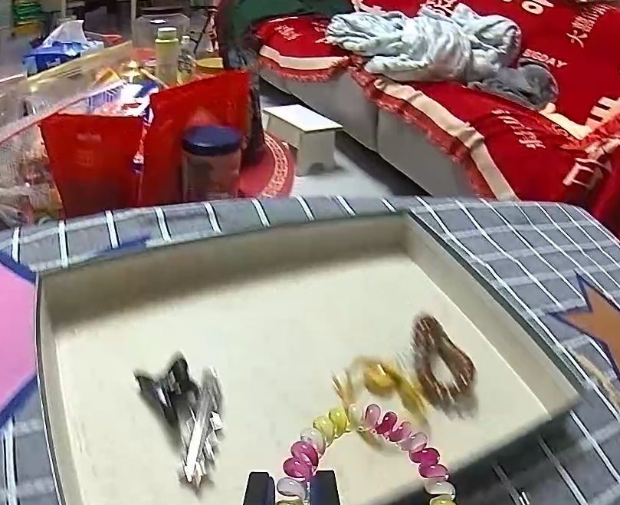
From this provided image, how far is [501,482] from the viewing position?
0.745ft

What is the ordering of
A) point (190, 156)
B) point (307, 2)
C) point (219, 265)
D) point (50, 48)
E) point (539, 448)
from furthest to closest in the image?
point (307, 2), point (50, 48), point (190, 156), point (219, 265), point (539, 448)

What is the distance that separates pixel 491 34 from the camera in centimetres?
161.0

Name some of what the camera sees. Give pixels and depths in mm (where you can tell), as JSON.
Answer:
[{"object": "red-covered sofa", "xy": [557, 93], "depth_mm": 1485}, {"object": "cream tray", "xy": [212, 281], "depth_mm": 326}, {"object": "gold clip", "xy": [385, 381], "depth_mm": 264}, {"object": "brown beaded bracelet", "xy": [446, 365]}]

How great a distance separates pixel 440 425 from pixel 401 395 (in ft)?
0.096

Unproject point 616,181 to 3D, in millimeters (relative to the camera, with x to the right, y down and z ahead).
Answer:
(634, -186, 841)

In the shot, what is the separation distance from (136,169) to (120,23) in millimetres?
5346

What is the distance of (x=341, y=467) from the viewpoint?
0.222 m

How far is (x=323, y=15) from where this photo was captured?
2522 millimetres

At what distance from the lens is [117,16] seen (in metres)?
4.855

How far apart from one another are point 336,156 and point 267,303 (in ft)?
5.499

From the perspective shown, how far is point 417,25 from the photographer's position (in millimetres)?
1482

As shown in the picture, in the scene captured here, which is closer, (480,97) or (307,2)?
(480,97)

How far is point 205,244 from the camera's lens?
321 millimetres

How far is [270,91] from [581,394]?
8.243 feet

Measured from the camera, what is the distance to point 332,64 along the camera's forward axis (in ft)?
5.717

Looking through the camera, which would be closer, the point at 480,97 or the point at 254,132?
the point at 254,132

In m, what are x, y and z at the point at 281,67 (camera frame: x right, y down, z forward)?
(-0.124, -0.886, 2.124)
